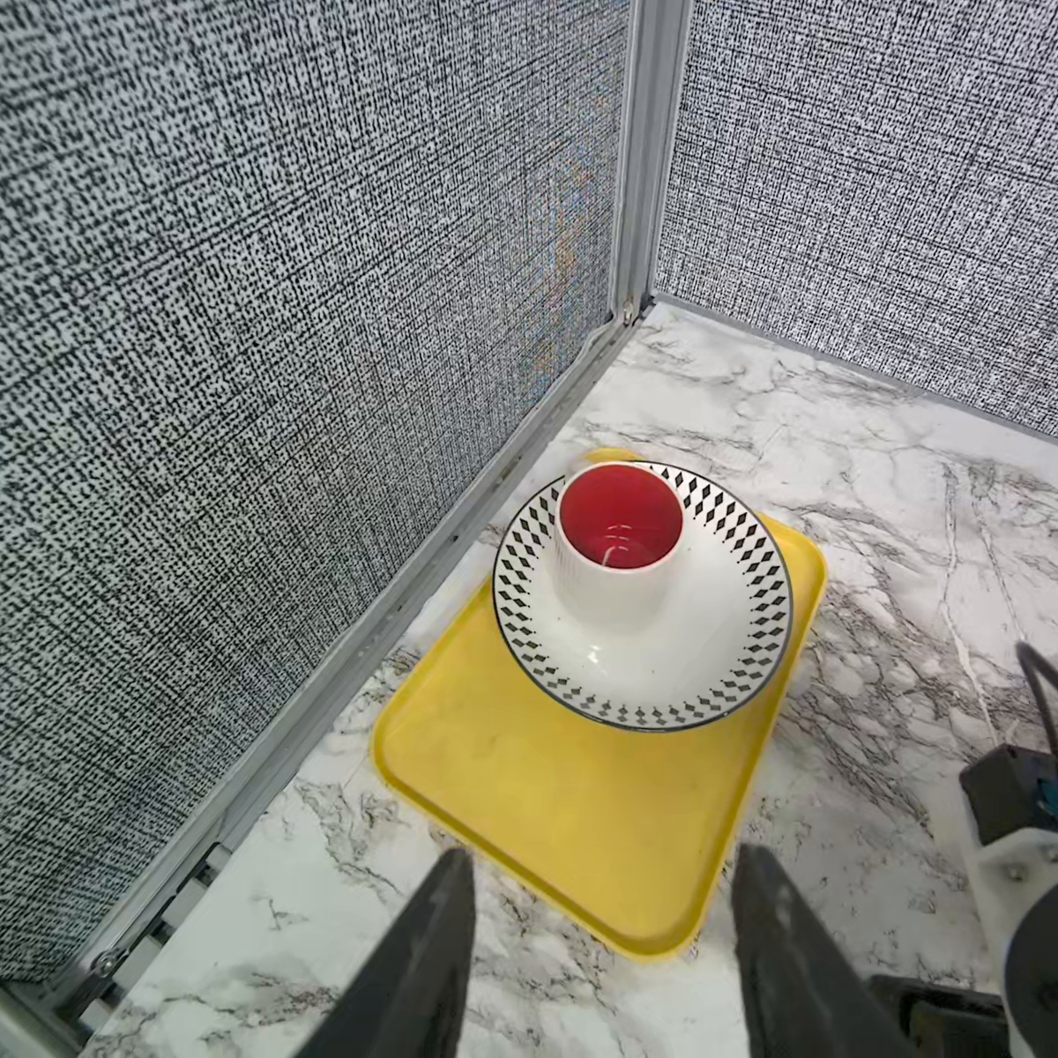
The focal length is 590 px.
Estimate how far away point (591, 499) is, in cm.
39.4
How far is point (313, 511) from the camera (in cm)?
37.8
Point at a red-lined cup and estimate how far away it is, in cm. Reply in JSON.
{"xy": [621, 509], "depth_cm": 40.4}
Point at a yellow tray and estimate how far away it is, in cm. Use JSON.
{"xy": [604, 813], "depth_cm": 35.0}
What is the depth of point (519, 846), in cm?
33.7
